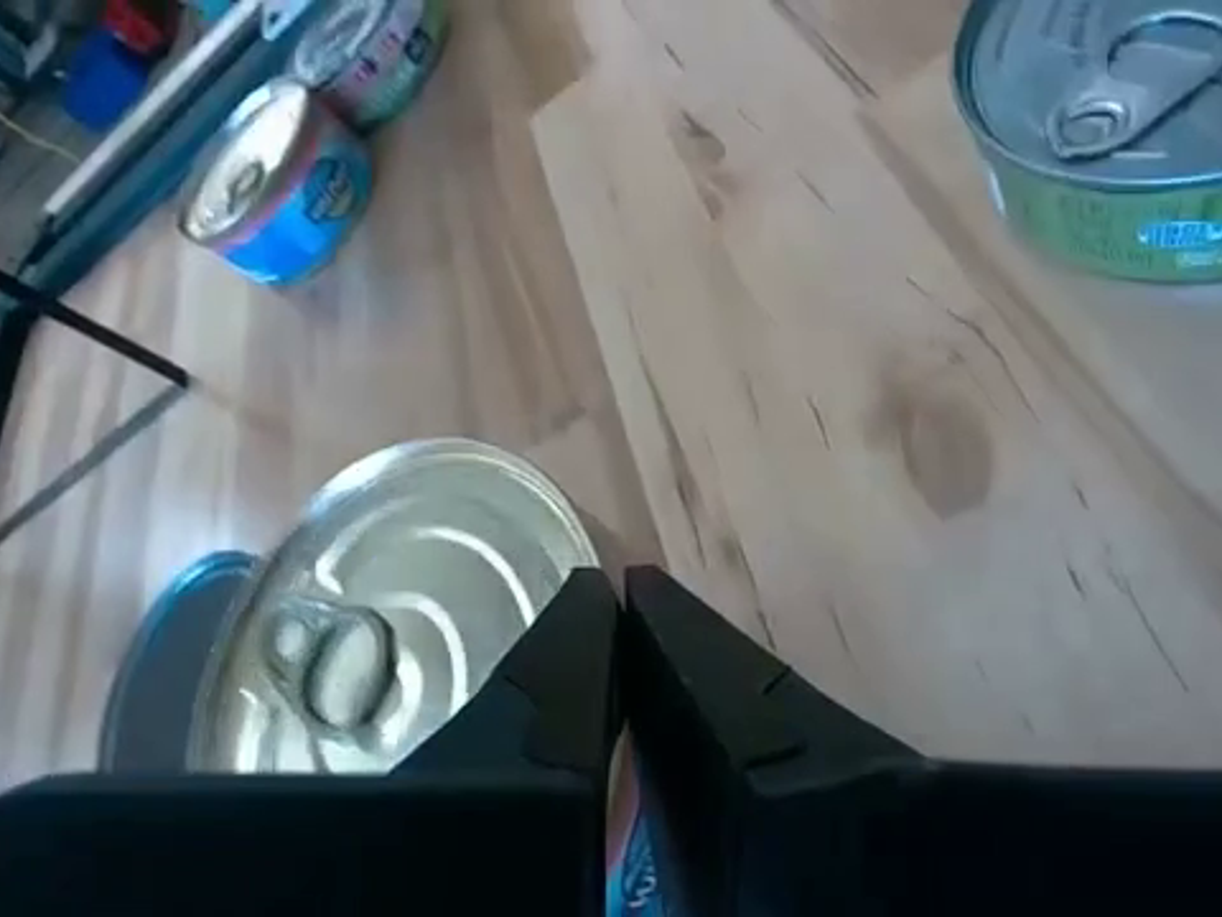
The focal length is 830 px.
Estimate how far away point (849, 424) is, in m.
0.184
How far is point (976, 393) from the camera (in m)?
0.170
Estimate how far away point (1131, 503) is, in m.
0.145
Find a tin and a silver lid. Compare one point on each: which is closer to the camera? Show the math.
Tin: pixel (281, 182), depth ~ 33.5 cm
Silver lid: pixel (1141, 92), depth ~ 14.4 cm
Depths: 14.4 < 33.5
Answer: silver lid
